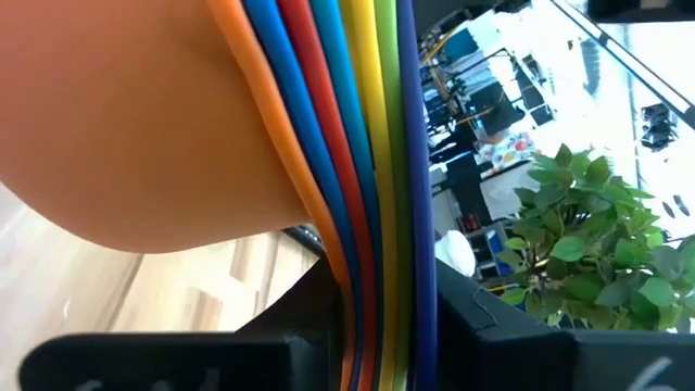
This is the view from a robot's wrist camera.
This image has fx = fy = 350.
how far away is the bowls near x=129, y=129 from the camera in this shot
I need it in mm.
78 mm.
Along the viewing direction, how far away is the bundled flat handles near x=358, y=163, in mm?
67 mm.
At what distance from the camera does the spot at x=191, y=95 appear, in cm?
7.2 cm.
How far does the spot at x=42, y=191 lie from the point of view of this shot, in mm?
88 mm.
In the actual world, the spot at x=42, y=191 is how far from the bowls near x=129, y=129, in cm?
3.2 cm.
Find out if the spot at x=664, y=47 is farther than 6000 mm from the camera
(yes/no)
No.
